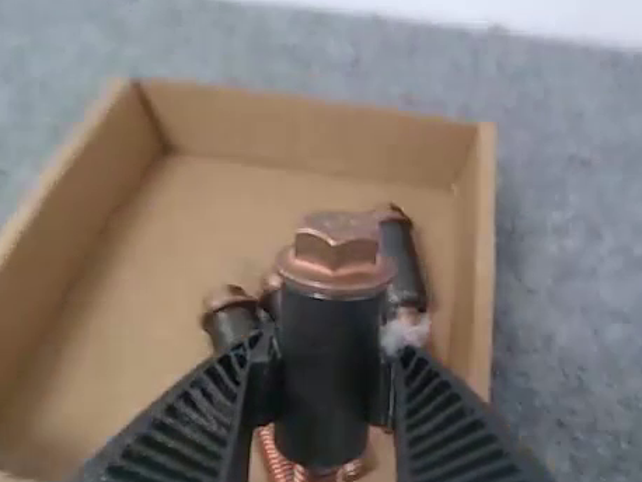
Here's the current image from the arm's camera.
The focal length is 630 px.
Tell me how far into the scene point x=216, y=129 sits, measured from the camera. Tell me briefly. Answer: Relative to the camera, point x=216, y=129 sits at a depth of 31.4 cm.
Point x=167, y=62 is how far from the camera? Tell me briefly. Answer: Measured from the camera, point x=167, y=62 is 40.4 cm away.
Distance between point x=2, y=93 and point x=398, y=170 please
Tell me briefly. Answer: Taking depth into account, point x=2, y=93 and point x=398, y=170 are 25.7 cm apart.
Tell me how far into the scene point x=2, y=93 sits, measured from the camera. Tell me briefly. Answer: The depth of point x=2, y=93 is 39.8 cm.
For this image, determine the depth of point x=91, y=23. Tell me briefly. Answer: The distance from the camera to point x=91, y=23 is 44.8 cm.
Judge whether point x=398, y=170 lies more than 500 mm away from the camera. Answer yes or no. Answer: no
